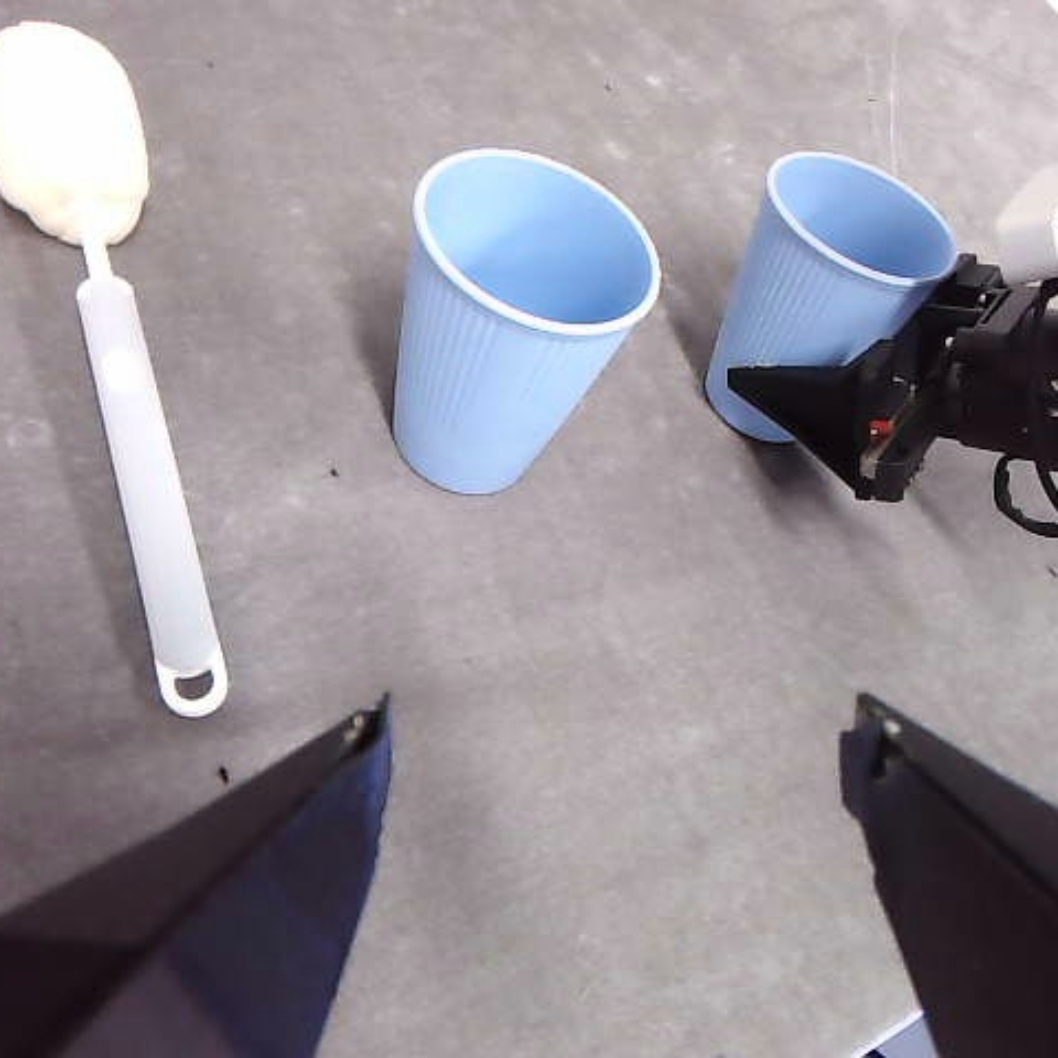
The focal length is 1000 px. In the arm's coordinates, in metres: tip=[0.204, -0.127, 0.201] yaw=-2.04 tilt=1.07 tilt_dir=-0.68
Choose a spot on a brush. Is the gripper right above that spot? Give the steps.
Brush: at (122, 422)
Spot straight below the gripper: (371, 1041)
Error right in the picture: about -0.112 m
Error up in the picture: about 0.173 m
Picture right, in the arm's axes = (cos(yaw), sin(yaw)) = (cos(-2.04), sin(-2.04)) = (-0.452, -0.892)
Picture up, in the arm's axes = (-sin(yaw), cos(yaw)) = (0.892, -0.452)
Move = error right * picture right + error up * picture up = -0.112 * (-0.452, -0.892) + 0.173 * (0.892, -0.452) = (0.205, 0.022) m
New position = tip + move = (0.204, -0.127) + (0.205, 0.022) = (0.409, -0.105) m
Length of the move = sqrt(0.205^2 + 0.022^2) = 0.206 m
Lined up (within 0.02 m)? 0.206 >= 0.02, so no
